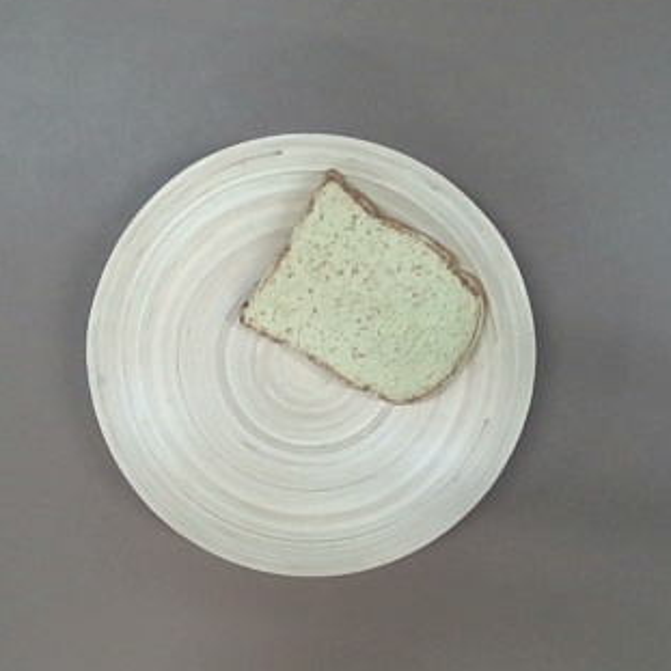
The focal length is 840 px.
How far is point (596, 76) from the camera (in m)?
0.547
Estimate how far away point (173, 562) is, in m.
0.654
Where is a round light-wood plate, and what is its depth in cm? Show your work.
Location: (270, 464)
Endpoints: (112, 255), (509, 454)
Span in the image = √((509 − 112)² + (454 − 255)²) = 444 px
Actual span ≈ 29.9 cm
Distance = focal length × actual span / span in the image = 840 × 29.9 / 444 = 56.6 cm
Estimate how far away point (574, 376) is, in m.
0.599
